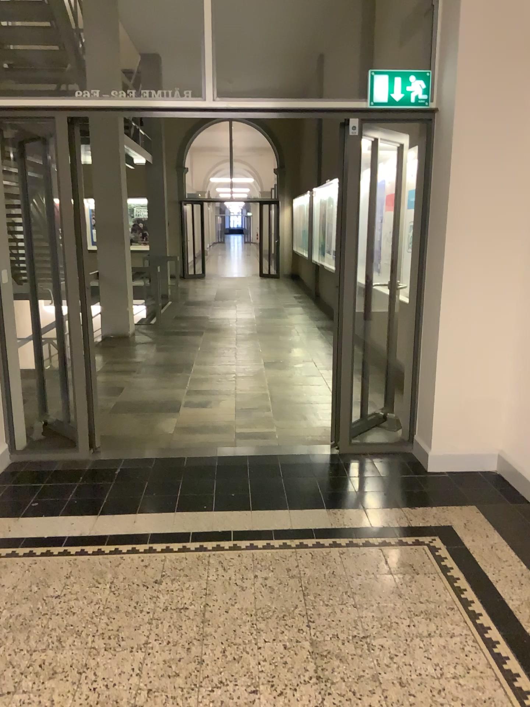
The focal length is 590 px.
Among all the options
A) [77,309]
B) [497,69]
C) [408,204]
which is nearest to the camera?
[497,69]

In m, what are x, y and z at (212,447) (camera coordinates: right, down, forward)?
(-0.35, 0.70, 4.01)

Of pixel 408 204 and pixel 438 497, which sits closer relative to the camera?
pixel 438 497

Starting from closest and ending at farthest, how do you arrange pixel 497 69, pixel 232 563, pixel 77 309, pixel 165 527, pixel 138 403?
pixel 232 563, pixel 165 527, pixel 497 69, pixel 77 309, pixel 138 403

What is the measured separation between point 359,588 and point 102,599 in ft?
3.45

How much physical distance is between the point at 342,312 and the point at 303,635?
88.3 inches

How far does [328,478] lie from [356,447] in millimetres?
500

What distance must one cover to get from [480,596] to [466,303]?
169 cm

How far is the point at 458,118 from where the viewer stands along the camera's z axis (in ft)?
10.6

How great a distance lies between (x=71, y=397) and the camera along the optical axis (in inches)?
154

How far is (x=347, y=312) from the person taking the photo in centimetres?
393

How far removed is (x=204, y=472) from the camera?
361 centimetres

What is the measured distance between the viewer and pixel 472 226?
3.37 metres

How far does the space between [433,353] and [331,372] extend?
2.92ft

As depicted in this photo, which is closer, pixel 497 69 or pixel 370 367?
pixel 497 69

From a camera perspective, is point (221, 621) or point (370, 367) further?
point (370, 367)

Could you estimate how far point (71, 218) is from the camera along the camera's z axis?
351 centimetres

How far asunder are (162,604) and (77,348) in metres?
1.92

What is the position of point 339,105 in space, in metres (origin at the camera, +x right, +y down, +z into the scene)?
(0.44, -1.39, 3.38)

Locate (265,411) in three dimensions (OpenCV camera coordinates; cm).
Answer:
(1, 53, 468)

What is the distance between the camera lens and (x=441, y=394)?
3.54 meters

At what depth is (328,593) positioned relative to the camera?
7.89 feet

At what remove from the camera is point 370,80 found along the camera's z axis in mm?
3492
